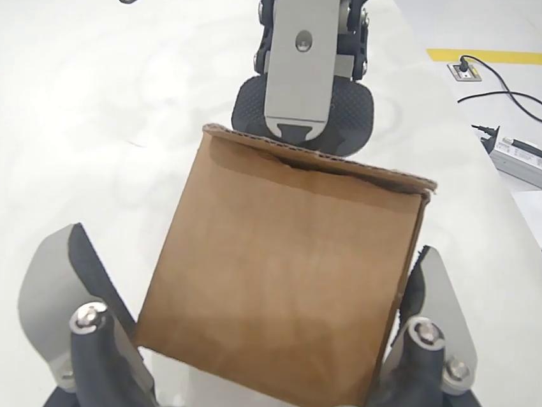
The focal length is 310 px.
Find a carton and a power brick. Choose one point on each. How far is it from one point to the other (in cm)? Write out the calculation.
Carton: pixel (284, 266), depth ≈ 10.5 cm
Power brick: pixel (527, 162), depth ≈ 95.9 cm
Offset across the image ≈ 89.9 cm
Depth offset = 95.9 - 10.5 = 85.4 cm
Distance = sqrt(offset across the image^2 + depth offset^2) = sqrt(89.9^2 + 85.4^2) = 124.0 cm
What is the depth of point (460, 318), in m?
0.090
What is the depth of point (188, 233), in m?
0.109
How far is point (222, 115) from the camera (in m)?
0.266
